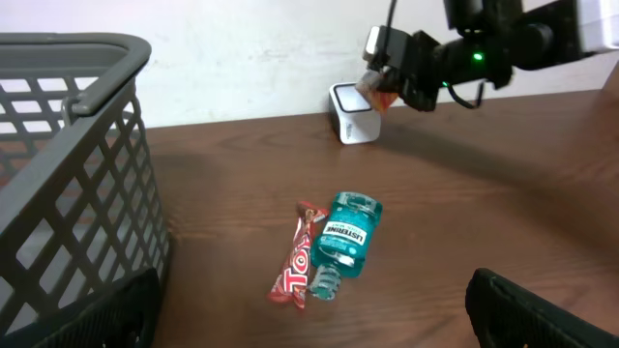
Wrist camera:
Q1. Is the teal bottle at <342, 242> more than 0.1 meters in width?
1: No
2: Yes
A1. 1

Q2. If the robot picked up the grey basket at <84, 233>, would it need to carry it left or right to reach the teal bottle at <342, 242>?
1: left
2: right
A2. 2

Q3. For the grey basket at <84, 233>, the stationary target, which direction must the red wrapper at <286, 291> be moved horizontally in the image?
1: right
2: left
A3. 2

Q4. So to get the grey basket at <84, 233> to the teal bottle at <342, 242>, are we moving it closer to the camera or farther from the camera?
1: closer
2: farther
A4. 2

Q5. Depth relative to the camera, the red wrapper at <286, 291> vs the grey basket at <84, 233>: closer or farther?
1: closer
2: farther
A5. 2

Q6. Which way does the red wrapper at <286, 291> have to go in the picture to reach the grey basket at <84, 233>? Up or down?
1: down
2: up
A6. 2

